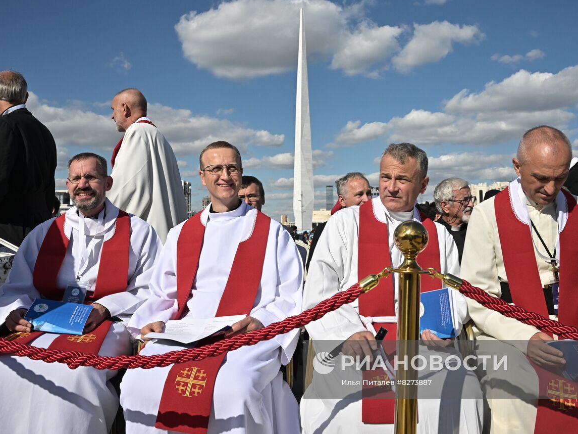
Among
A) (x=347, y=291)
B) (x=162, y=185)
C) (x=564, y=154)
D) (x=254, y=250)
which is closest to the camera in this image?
(x=347, y=291)

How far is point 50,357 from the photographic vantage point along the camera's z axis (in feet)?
8.79

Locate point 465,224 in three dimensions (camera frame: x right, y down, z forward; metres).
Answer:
(1.85, 0.08, 5.26)

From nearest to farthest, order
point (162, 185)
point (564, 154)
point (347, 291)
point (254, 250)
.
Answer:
point (347, 291) < point (564, 154) < point (254, 250) < point (162, 185)

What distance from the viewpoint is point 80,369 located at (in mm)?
2849

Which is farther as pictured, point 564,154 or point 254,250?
point 254,250

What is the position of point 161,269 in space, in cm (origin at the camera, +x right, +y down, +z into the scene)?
(-86, 35, 346)

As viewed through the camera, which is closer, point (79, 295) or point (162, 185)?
point (79, 295)

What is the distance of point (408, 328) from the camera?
2.11 m

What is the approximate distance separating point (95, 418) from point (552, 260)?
2812 millimetres

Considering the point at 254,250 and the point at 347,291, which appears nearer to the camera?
the point at 347,291

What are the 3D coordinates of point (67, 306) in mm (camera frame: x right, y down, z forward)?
(-1390, 562, 3222)

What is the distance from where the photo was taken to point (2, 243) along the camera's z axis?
3.83 meters

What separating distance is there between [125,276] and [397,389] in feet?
7.03

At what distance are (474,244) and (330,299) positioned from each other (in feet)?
3.89

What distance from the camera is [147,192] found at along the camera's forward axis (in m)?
4.80

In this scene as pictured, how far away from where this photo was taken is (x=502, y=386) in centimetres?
264

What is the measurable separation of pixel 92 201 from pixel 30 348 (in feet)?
3.96

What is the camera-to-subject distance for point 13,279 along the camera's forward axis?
3.48 meters

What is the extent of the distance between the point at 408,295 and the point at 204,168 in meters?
1.94

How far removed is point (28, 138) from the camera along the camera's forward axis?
4.18m

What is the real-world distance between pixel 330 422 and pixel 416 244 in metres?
1.12

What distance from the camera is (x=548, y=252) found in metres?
3.05
